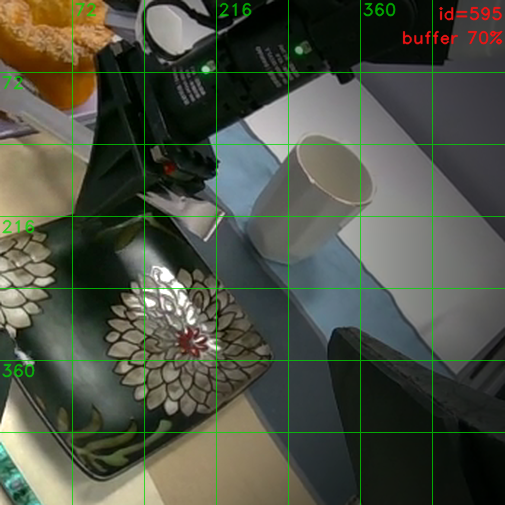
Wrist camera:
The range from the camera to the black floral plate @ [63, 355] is 16 inches.
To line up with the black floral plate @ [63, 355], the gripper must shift left.
